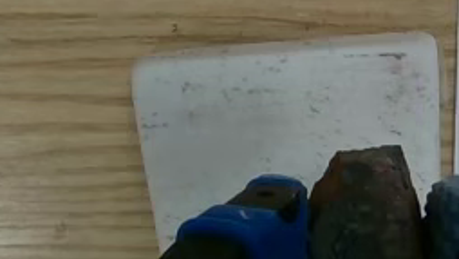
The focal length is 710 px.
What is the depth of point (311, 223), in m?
0.137
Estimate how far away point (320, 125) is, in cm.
14.6
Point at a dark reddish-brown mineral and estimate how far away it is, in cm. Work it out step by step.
Location: (365, 229)
Edge pixels: (309, 243), (424, 231)
Span in pixels = √((424 - 309)² + (243 - 231)²) = 116 px
Physical span ≈ 2.2 cm
Depth = focal length × physical span / span in pixels = 710 × 2.2 / 116 = 13.5 cm
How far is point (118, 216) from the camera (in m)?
0.167
